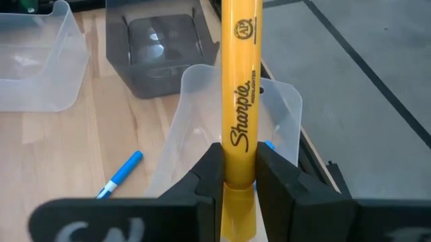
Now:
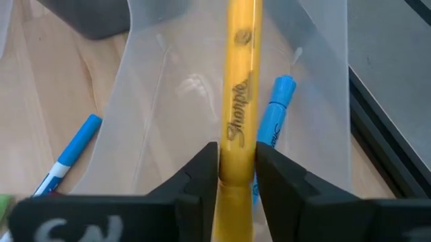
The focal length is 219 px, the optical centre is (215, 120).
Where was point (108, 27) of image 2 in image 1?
[154, 93]
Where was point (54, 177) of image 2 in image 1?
[108, 191]
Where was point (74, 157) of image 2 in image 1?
[121, 179]
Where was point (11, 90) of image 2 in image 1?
[79, 126]
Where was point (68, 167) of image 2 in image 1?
[116, 185]
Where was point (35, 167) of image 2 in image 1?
[91, 183]
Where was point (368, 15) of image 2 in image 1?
[341, 86]
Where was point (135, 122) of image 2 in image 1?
[165, 160]
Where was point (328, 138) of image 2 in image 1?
hidden
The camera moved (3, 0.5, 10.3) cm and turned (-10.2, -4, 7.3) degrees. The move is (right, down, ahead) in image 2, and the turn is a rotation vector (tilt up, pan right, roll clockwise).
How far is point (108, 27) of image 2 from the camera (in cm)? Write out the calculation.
Same point in image 1: (154, 93)
Lens distortion: small
With the camera's turn undone = (154, 93) rotated by (10.2, 4, -7.3) degrees = (163, 60)
Parallax in x = 163 − 108 = 55 px
Pixels from centre = 163 − 215 = -52 px
Depth = (focal length × move right − pixels from centre × move ahead) ÷ parallax = (219 × 3 − (-52) × 10.3) ÷ 55 = (657 − (-535.6)) ÷ 55 = 1192.6 ÷ 55 = 21.7 cm
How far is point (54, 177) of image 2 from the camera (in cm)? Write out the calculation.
Same point in image 1: (108, 191)
Lens distortion: small
With the camera's turn undone = (108, 191) rotated by (10.2, 4, -7.3) degrees = (137, 160)
Parallax in x = 137 − 54 = 83 px
Pixels from centre = 137 − 215 = -78 px
Depth = (focal length × move right − pixels from centre × move ahead) ÷ parallax = (219 × 3 − (-78) × 10.3) ÷ 83 = (657 − (-803.4)) ÷ 83 = 1460.4 ÷ 83 = 17.6 cm
